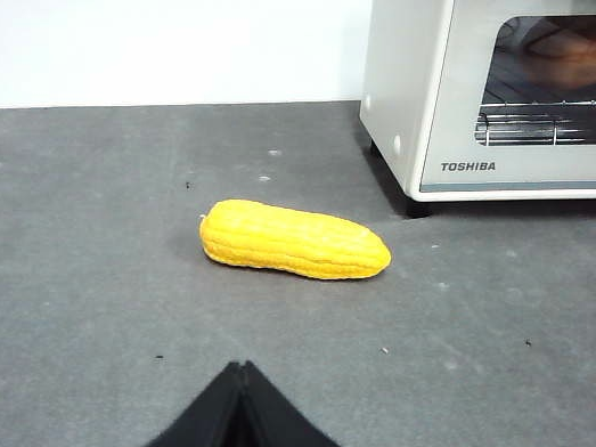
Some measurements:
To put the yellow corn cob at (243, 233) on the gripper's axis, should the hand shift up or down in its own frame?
Down.
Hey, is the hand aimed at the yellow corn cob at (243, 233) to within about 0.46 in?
No.
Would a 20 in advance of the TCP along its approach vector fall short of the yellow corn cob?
No.
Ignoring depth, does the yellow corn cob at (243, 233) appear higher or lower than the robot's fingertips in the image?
Higher.
